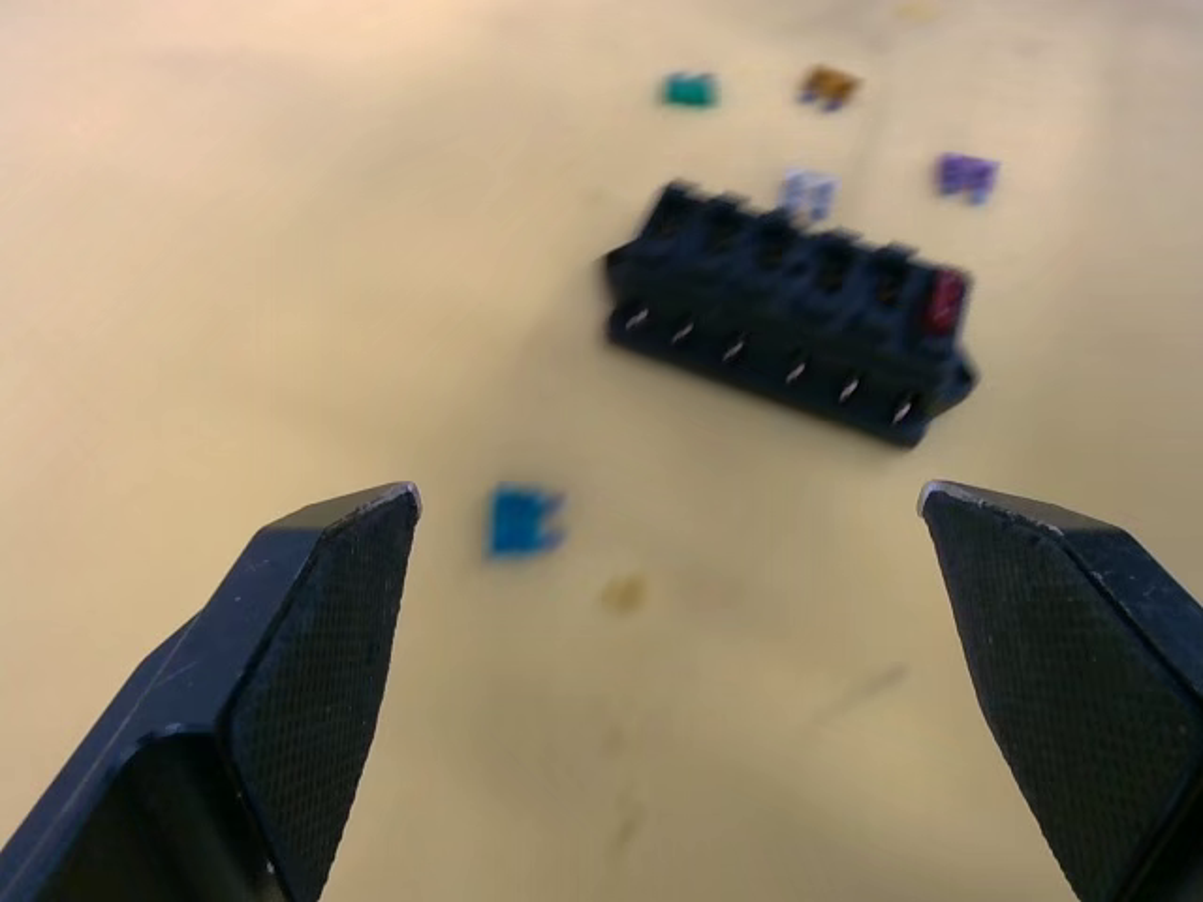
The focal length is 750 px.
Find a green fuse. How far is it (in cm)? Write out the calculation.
Pixel: (687, 89)
Edges: (664, 87), (715, 91)
Size in the image = √((715 − 664)² + (91 − 87)²) = 51 px
True size ≈ 1.9 cm
Distance = focal length × true size ÷ size in the image = 750 × 1.9 ÷ 51 = 27.9 cm
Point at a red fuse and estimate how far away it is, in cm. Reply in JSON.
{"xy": [942, 314], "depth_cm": 18.2}
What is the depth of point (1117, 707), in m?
0.06
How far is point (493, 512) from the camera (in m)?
0.18
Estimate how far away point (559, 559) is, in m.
0.18
